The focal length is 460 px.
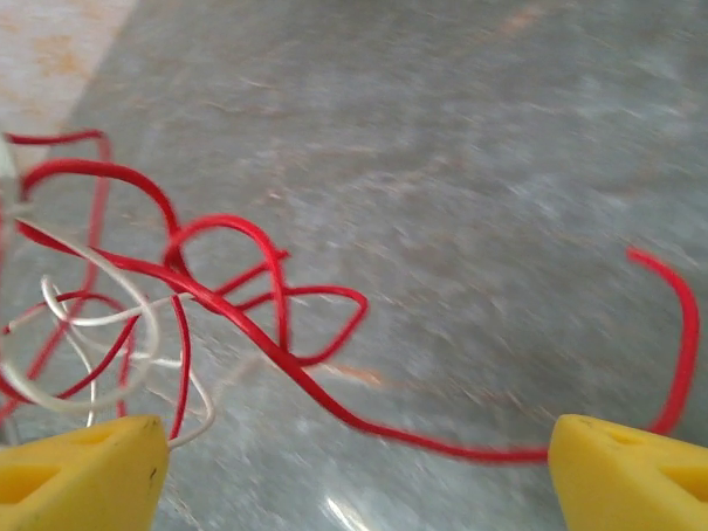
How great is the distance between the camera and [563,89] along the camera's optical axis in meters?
0.175

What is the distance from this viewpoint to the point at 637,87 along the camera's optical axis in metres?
0.158

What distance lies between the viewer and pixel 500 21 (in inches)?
8.10

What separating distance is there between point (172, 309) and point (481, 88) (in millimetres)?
211

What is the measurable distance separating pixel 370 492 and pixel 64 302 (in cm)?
31.7

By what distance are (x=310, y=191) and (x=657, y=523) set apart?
204mm

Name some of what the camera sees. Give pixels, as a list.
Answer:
- cables (87,164)

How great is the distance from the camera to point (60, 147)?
531mm

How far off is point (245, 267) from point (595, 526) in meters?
0.205

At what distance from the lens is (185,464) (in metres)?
0.224

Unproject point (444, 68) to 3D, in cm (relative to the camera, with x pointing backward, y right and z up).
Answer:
(-21.6, 4.3, 9.3)

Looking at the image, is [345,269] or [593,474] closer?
[593,474]

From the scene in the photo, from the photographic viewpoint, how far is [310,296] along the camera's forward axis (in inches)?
8.45

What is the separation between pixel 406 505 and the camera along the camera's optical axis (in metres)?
0.155

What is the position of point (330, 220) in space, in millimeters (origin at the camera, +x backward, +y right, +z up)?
(-225, -11, 22)

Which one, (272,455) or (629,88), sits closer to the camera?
(629,88)

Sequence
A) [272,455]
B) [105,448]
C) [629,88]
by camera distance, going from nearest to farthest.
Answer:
[105,448], [629,88], [272,455]

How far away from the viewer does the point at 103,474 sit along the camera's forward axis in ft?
0.238
